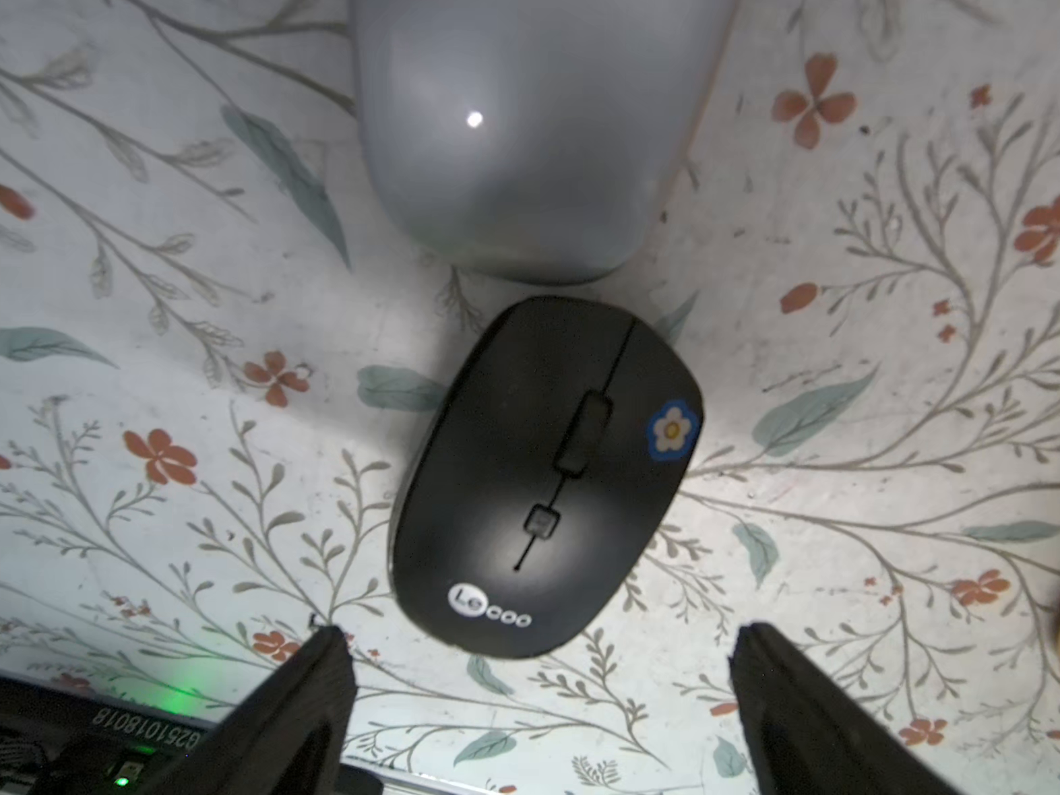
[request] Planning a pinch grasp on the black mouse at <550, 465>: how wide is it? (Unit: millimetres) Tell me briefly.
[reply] 54 mm
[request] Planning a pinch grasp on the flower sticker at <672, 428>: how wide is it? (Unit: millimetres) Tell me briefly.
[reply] 12 mm
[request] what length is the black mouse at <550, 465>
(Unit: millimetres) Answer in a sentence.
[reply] It's about 84 mm long.
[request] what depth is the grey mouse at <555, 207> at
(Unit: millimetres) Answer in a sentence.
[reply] That's 80 mm.
